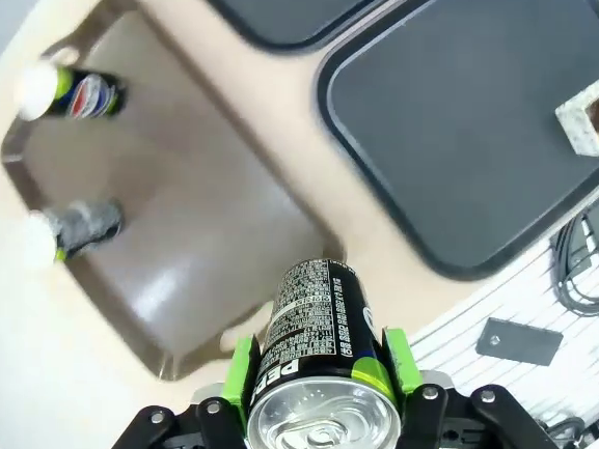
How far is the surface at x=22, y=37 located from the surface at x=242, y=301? Around 18.2 in, point to point.
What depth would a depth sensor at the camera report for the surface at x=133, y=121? 14.4 in or so.
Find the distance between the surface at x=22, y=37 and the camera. Looks like 14.3 in.
